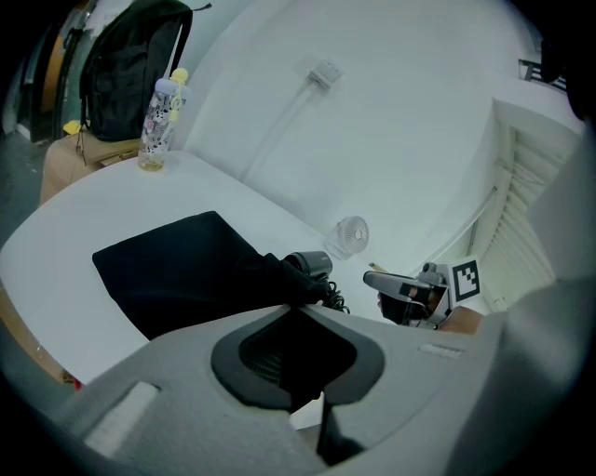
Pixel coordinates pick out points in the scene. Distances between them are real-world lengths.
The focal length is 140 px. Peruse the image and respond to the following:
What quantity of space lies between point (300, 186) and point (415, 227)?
0.88 m

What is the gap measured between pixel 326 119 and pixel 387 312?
1.967 feet

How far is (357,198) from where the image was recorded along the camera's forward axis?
2.066ft

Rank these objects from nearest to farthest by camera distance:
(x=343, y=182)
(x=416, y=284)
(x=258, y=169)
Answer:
(x=416, y=284) < (x=258, y=169) < (x=343, y=182)

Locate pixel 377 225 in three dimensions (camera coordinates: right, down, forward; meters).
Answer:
(0.483, -0.060, 0.754)

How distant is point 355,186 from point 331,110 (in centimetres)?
33.0

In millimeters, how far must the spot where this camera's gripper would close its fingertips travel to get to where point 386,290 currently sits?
152

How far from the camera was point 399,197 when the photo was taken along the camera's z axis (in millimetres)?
652

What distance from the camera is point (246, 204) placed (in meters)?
0.42

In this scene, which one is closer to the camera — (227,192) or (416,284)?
(416,284)

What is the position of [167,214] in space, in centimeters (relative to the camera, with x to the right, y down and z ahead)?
(-24.4, -4.1, 21.2)

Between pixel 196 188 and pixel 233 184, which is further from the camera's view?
pixel 233 184

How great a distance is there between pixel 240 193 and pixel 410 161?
0.79 m

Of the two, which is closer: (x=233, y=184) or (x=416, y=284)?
(x=416, y=284)

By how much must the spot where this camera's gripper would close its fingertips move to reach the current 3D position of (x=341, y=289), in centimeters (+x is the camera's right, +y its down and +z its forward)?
(14.1, 12.1, 31.5)

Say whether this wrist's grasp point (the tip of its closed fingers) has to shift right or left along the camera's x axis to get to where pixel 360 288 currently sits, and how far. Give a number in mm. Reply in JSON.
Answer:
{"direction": "right", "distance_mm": 254}

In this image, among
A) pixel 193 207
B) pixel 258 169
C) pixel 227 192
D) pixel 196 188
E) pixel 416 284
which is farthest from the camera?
pixel 258 169

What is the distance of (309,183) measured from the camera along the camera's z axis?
0.57 m

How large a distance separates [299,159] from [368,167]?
306 mm

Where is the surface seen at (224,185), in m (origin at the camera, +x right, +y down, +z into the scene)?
(-0.227, -0.163, 0.414)

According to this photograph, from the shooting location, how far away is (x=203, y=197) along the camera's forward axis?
1.024 feet

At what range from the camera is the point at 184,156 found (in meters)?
0.37

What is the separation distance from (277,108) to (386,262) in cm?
120.8

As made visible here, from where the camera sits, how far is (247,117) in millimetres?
387

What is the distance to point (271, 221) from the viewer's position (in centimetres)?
44.2

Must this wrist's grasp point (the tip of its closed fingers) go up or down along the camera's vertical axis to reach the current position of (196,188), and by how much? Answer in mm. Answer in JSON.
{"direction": "up", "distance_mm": 178}

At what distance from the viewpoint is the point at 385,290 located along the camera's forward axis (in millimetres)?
185
